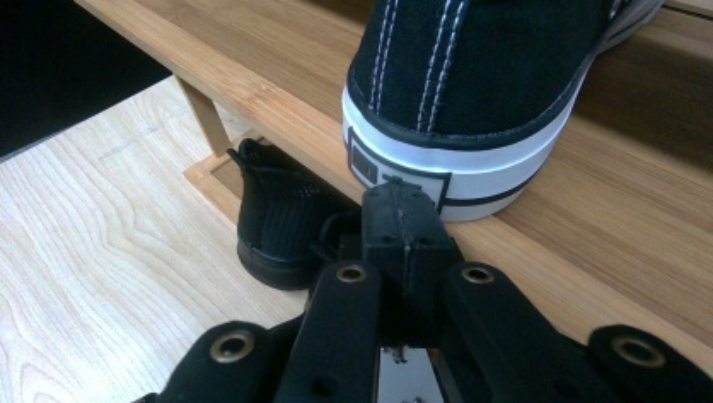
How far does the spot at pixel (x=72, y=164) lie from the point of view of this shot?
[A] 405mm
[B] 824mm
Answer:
A
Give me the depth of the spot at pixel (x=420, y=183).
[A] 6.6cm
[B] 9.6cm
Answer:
B
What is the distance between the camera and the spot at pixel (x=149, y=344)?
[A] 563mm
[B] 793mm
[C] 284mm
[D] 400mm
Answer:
C
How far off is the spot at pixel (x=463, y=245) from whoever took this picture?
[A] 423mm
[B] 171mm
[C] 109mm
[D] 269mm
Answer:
C
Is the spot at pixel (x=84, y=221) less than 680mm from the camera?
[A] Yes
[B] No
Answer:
A
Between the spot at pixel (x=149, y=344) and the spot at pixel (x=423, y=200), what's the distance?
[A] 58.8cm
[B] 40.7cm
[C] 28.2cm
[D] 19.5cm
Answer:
C
